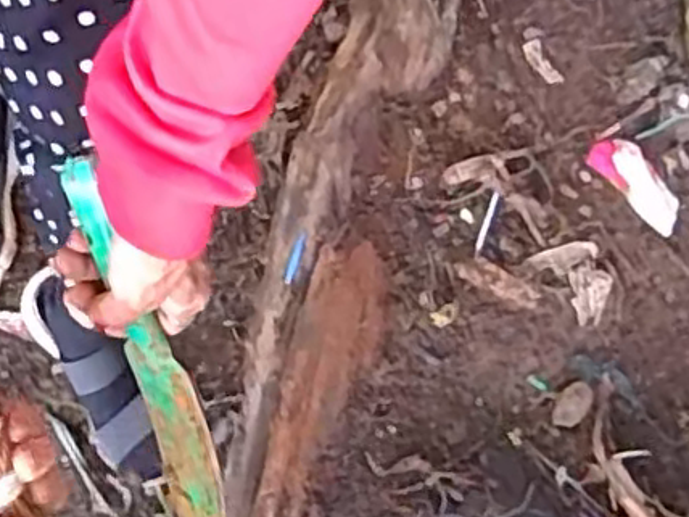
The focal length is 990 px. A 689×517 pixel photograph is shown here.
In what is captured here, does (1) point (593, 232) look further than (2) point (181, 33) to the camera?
Yes

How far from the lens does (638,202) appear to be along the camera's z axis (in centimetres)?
107.8

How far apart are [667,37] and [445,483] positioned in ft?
1.80

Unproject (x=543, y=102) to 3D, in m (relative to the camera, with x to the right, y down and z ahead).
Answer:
(0.214, -0.168, 1.095)

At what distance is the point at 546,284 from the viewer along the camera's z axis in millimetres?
1027

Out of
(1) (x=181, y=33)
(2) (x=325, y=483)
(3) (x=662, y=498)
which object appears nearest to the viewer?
(1) (x=181, y=33)

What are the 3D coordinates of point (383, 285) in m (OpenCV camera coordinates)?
(0.038, 0.027, 0.977)

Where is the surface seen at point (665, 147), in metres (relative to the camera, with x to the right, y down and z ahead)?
(0.343, -0.119, 1.096)

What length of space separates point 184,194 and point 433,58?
0.71m

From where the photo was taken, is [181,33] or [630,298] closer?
[181,33]

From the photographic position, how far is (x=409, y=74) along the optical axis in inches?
42.01

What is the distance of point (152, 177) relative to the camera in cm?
41.4

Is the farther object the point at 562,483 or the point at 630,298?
the point at 630,298

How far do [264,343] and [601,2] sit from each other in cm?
54.2

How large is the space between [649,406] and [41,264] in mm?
649

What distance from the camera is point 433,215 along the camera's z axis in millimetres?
1022

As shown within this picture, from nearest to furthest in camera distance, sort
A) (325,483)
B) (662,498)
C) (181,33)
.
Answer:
(181,33) → (325,483) → (662,498)

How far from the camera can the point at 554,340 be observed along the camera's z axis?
40.69 inches

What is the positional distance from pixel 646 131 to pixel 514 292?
0.24m

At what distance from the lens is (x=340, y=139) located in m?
1.03

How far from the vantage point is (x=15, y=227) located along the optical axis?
987 mm

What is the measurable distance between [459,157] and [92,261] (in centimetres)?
61.5

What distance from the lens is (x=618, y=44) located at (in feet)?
3.66
